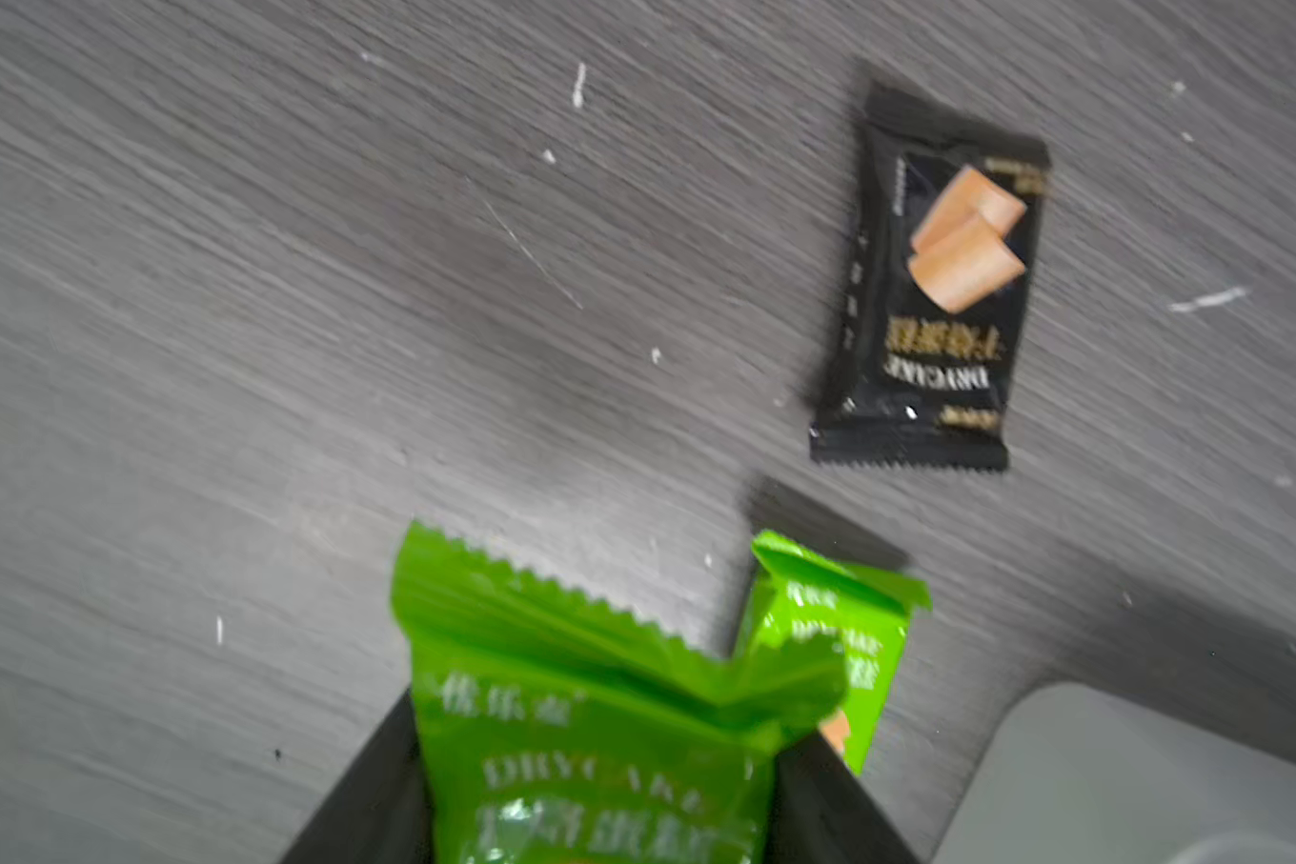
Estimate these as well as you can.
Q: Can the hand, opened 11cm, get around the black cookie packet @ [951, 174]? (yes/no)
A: Yes
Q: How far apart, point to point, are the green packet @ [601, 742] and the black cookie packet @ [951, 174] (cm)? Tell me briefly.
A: 15cm
